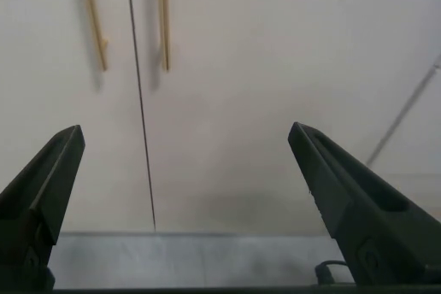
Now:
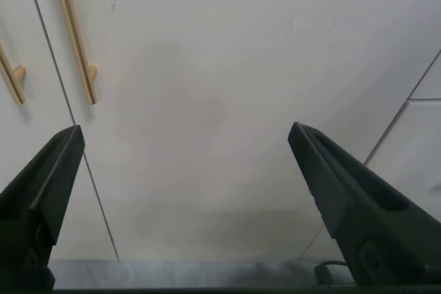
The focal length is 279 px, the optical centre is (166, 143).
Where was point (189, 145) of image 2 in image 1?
[238, 111]
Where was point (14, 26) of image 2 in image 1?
[108, 2]
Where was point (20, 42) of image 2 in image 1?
[109, 17]
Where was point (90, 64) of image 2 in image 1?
[165, 36]
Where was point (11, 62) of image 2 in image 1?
[98, 36]
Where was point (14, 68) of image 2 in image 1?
[99, 41]
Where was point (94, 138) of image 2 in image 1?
[156, 106]
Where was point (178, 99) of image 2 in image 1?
[234, 67]
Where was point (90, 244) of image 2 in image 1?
[131, 216]
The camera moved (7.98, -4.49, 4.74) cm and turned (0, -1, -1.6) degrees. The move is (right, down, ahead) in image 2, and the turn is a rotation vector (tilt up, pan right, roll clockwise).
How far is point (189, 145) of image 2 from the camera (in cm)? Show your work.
Match in image 1: (238, 111)
Lens distortion: small
With the camera's turn undone = (238, 111) rotated by (0, 1, 1.6) degrees = (244, 113)
Parallax in x = 244 - 189 = 55 px
Pixels from centre = 244 - 166 = 78 px
Depth = (focal length * move right - pixels from centre * move ahead) / parallax = (279 * 7.98 - 78 * 4.74) / 55 = (2226.42 - 369.72) / 55 = 1856.7 / 55 = 33.8 cm
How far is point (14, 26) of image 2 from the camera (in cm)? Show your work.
Match in image 1: (108, 2)
Lens distortion: small
With the camera's turn undone = (108, 2) rotated by (0, 1, 1.6) degrees = (117, 1)
Parallax in x = 117 - 14 = 103 px
Pixels from centre = 117 - 166 = -49 px
Depth = (focal length * move right - pixels from centre * move ahead) / parallax = (279 * 7.98 - (-49) * 4.74) / 103 = (2226.42 - (-232.26)) / 103 = 2458.68 / 103 = 23.9 cm
